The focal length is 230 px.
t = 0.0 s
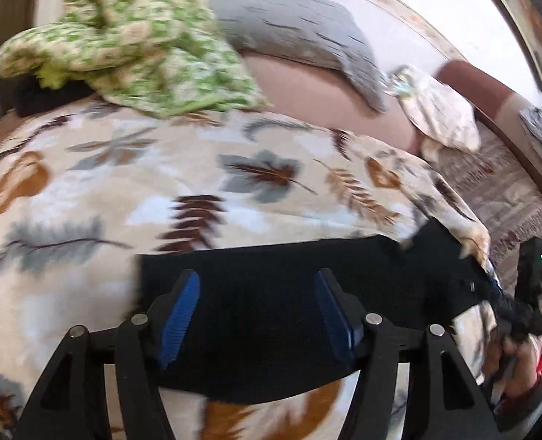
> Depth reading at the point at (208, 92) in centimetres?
39.5 cm
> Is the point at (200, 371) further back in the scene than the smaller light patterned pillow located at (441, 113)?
nope
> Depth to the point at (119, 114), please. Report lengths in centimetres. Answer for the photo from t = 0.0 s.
33.8 cm
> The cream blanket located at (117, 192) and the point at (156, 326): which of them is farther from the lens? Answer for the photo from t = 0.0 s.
the cream blanket located at (117, 192)
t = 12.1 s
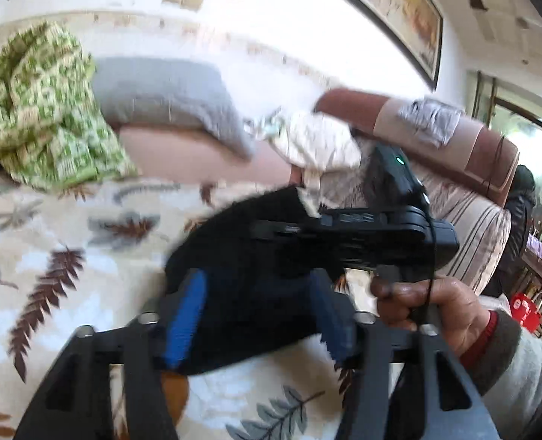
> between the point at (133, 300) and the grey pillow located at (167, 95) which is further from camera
the grey pillow located at (167, 95)
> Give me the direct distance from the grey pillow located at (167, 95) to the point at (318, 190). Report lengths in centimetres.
63.7 cm
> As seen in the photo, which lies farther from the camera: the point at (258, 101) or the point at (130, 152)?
the point at (258, 101)
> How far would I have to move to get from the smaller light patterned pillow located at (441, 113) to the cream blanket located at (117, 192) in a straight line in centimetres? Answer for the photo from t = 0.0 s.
94.2 cm
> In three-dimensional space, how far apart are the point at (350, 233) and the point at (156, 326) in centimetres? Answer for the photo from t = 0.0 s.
30.0 cm
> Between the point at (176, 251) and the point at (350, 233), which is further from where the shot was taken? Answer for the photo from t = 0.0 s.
the point at (350, 233)
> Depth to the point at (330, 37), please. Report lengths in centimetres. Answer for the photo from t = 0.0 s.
43.0 cm
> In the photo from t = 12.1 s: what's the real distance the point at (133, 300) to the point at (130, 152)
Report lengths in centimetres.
49.7 cm
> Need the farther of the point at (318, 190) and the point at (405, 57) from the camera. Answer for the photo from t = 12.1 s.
the point at (405, 57)
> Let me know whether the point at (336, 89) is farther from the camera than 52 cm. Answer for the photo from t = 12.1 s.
yep
